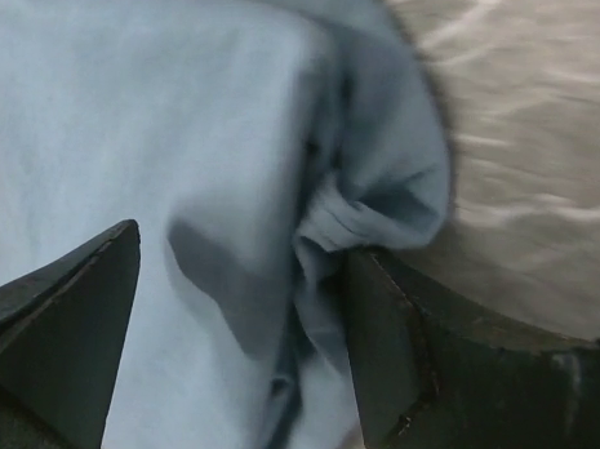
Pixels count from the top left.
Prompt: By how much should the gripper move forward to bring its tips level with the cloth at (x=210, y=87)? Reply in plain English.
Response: In the pointing direction, the distance still to close between the jaws and the cloth at (x=210, y=87) is 2 centimetres.

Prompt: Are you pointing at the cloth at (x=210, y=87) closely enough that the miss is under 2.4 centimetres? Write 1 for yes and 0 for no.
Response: 0

